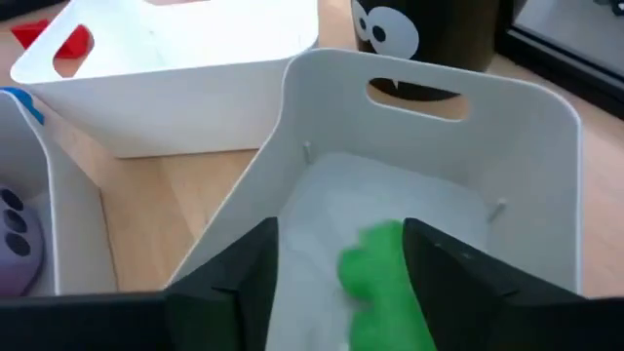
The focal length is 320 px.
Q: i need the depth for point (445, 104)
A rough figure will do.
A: 25 centimetres
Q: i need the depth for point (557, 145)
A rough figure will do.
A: 13 centimetres
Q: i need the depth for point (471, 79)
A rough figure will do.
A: 15 centimetres
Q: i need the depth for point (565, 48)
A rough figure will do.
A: 24 centimetres
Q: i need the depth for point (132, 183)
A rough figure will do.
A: 24 centimetres
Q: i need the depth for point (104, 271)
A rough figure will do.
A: 18 centimetres
